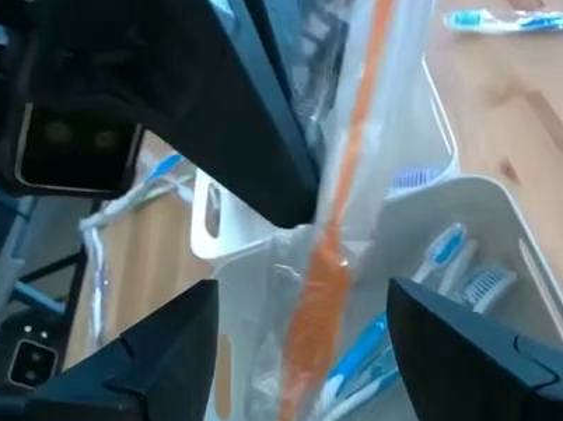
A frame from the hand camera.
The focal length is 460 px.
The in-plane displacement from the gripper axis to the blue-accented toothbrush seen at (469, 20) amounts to 18 cm to the right and 9 cm up.
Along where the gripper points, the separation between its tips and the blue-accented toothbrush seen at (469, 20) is 38 cm.
